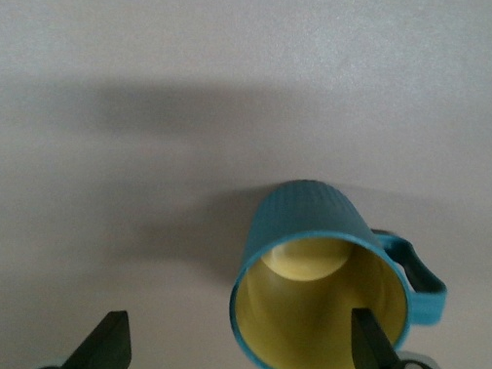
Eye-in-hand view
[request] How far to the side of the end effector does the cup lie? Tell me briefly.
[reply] Roughly 4.5 centimetres to the right.
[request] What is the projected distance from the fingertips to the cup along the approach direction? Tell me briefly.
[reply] Estimated 9.2 centimetres.
